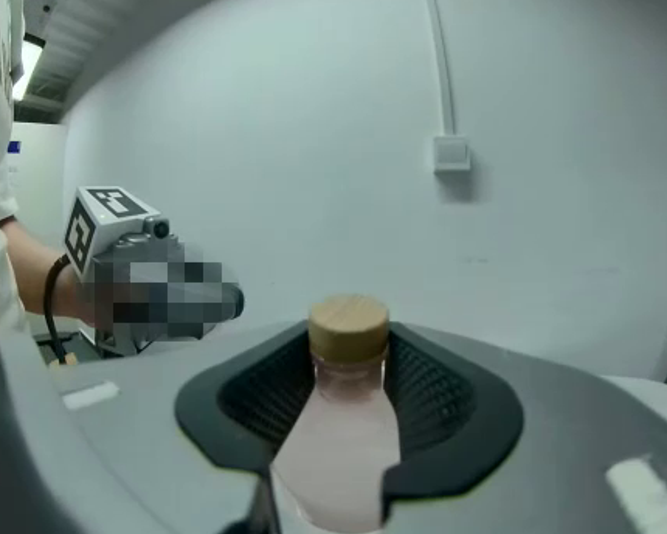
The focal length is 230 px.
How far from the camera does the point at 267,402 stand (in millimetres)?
81

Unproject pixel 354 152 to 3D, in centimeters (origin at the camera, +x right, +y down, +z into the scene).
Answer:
(5.6, -31.4, 59.4)

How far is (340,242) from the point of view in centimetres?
67.4

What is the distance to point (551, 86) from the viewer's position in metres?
0.36

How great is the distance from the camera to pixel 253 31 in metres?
0.59

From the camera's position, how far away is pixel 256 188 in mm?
726

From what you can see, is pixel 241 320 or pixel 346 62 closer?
pixel 346 62

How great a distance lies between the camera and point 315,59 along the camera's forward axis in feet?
1.81

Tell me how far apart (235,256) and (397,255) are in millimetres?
560

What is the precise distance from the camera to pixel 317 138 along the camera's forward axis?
0.62 meters

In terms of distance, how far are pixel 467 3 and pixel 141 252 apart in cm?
96.8

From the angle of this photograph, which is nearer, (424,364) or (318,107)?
(424,364)

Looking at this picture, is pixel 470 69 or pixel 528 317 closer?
pixel 470 69

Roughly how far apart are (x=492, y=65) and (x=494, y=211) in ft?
1.36

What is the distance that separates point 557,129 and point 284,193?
82.4 centimetres

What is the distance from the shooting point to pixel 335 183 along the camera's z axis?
634mm

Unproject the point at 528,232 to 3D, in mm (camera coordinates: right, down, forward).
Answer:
(510, -67, 500)
